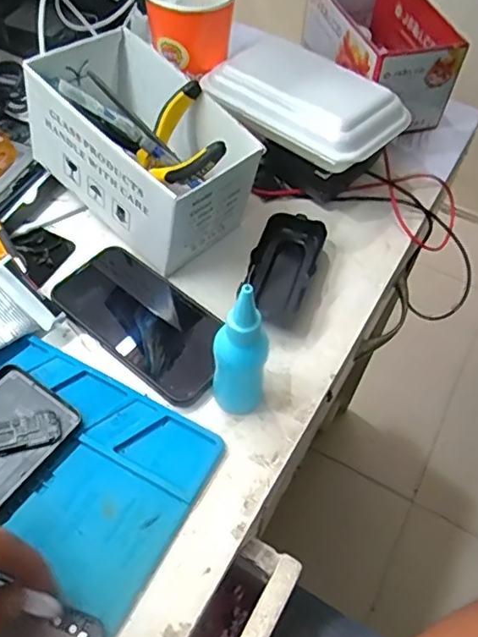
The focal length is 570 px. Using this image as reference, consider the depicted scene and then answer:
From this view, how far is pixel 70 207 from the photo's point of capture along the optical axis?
51.1 cm

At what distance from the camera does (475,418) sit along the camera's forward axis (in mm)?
1302

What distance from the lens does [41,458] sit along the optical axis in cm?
38.0

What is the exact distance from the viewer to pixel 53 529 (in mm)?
357

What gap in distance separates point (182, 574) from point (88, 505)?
7.4 cm

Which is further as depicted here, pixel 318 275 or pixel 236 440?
pixel 318 275

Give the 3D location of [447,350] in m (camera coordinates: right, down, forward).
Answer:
(0.486, 0.075, 1.337)

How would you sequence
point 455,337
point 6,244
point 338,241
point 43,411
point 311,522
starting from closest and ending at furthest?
point 43,411, point 6,244, point 338,241, point 311,522, point 455,337

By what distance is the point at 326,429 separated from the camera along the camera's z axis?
1.197 m

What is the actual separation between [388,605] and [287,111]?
0.944 m

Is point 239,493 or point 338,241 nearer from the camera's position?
point 239,493

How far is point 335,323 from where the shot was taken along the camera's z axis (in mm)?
459

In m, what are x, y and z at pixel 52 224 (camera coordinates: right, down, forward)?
(-0.165, -0.083, 0.506)

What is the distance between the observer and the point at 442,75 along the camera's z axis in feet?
1.837

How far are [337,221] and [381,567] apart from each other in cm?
81.3

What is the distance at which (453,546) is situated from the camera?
107.2 cm

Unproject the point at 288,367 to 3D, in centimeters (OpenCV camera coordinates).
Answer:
(3.7, 3.7, 43.4)

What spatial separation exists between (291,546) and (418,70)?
2.916 feet

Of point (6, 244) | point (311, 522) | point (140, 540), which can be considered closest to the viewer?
point (140, 540)

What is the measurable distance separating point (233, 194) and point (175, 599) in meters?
0.296

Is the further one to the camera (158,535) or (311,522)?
(311,522)

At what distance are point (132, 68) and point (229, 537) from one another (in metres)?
0.400

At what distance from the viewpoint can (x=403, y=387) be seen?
132.4 centimetres
